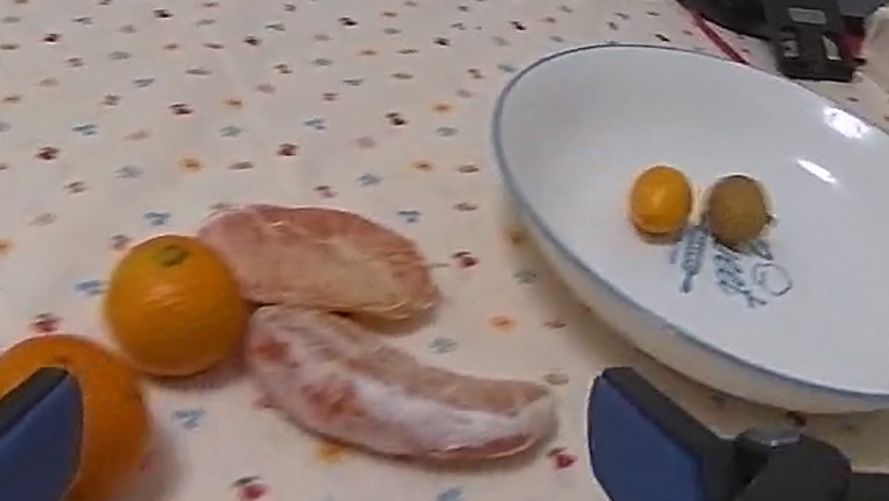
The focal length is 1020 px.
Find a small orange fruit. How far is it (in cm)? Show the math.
Location: (172, 306)
Edges: (134, 248), (213, 366)
Size in pixels = sqrt((213 - 134)^2 + (366 - 248)^2) = 142 px
True size: about 3.8 cm
Distance = focal length * true size / size in pixels = 1020 * 3.8 / 142 = 27.3 cm
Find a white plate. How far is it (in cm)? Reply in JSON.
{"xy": [877, 294], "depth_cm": 35.2}
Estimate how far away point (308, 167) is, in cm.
37.5
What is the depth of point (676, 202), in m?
0.354
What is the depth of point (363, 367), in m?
0.264
